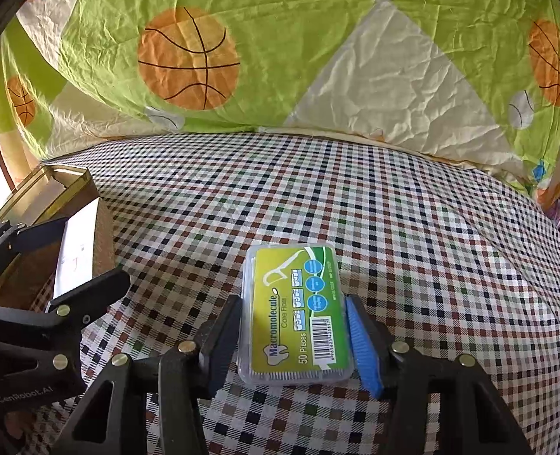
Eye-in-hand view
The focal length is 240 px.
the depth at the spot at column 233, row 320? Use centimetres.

Around 9.8 cm.

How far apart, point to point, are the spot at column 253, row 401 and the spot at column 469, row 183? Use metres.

It's about 0.338 m.

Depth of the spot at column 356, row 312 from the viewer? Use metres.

That's 0.096 m.

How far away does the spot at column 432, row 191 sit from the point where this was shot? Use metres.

The spot at column 432, row 191 sits about 0.226 m away.

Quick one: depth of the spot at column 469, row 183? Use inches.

Somewhere near 9.5 in.

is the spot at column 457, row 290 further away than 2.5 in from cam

Yes.

